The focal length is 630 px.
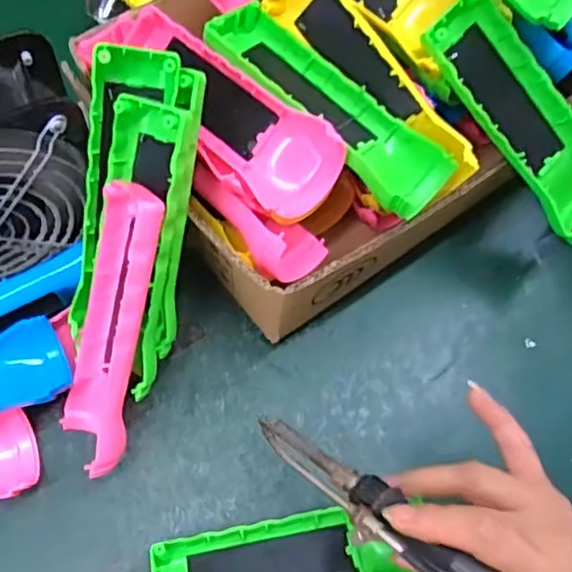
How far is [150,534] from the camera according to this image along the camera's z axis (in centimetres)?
35.4

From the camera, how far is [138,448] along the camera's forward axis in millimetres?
375

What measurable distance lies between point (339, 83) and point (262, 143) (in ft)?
0.191

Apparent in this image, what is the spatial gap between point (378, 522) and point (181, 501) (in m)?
0.131

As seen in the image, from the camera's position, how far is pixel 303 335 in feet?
1.350

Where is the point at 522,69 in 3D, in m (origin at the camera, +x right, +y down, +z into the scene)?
(0.132, -0.121, 0.377)

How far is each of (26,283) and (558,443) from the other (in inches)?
13.24

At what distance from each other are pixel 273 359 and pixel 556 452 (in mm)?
180

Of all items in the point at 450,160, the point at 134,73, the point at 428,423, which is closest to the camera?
the point at 134,73

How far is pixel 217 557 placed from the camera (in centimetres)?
34.3

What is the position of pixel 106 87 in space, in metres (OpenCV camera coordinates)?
(-0.091, -0.100, 0.322)

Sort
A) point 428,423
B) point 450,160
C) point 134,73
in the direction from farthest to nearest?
1. point 428,423
2. point 450,160
3. point 134,73

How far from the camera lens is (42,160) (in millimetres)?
315

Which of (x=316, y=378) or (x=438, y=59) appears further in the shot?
(x=316, y=378)

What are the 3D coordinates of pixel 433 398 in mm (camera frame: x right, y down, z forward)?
(93, 71, 404)

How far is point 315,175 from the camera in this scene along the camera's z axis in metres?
0.346

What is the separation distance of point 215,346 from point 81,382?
8.9 cm

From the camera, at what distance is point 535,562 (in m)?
0.272

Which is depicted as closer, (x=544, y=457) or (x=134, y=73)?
(x=134, y=73)

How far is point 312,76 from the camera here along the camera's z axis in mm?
379

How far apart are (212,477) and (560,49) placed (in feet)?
1.044

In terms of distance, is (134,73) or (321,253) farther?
(321,253)

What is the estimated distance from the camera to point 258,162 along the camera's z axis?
359 millimetres
